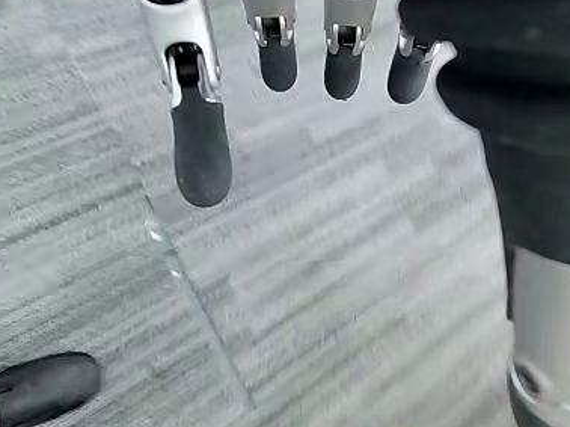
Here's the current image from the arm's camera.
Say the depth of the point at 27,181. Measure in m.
0.565 m
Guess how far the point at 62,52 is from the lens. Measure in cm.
59.6 cm
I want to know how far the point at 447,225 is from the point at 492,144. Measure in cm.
73.3 cm
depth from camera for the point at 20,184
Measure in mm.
562 mm
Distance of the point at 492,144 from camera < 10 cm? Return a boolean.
True
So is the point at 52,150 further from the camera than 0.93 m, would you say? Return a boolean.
False
